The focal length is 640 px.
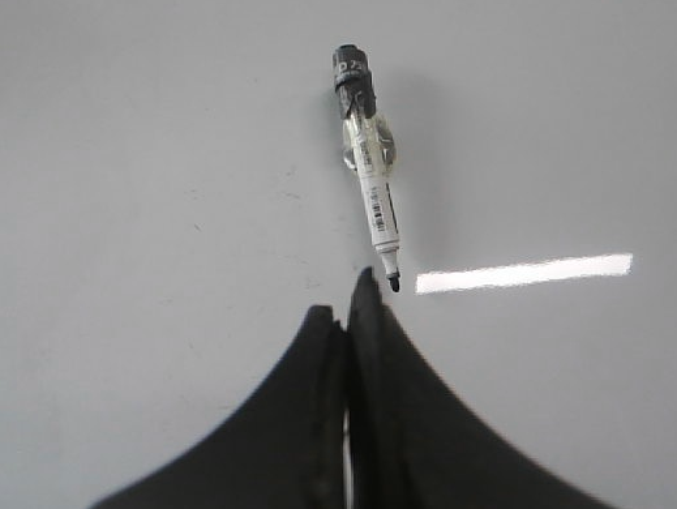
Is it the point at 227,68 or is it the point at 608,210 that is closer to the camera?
the point at 608,210

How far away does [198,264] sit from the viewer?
363mm

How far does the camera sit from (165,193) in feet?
1.212

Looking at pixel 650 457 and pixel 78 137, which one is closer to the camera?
pixel 650 457

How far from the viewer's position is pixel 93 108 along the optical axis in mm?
379

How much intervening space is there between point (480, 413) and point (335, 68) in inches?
7.79

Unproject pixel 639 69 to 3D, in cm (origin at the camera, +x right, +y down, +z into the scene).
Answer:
(17.5, -10.7, 36.3)

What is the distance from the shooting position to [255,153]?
37.0 centimetres

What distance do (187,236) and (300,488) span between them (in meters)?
0.314

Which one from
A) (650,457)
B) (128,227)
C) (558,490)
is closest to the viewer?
(558,490)

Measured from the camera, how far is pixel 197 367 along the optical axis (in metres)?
0.357

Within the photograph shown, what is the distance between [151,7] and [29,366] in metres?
0.220

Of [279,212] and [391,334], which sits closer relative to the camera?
[391,334]

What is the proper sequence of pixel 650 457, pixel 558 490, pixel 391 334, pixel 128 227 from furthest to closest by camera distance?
1. pixel 128 227
2. pixel 650 457
3. pixel 391 334
4. pixel 558 490

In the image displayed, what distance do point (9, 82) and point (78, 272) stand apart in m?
0.125

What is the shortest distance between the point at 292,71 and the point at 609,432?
26.4 centimetres

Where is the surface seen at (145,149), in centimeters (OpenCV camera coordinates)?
(-11.3, -6.1, 37.4)

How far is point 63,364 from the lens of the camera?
0.361m

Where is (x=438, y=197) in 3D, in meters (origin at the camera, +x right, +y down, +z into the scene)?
(0.057, -0.032, 0.360)

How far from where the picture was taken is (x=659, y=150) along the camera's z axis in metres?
0.356

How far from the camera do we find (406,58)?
372 millimetres

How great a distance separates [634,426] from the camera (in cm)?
33.9

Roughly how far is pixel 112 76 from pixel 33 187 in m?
0.079
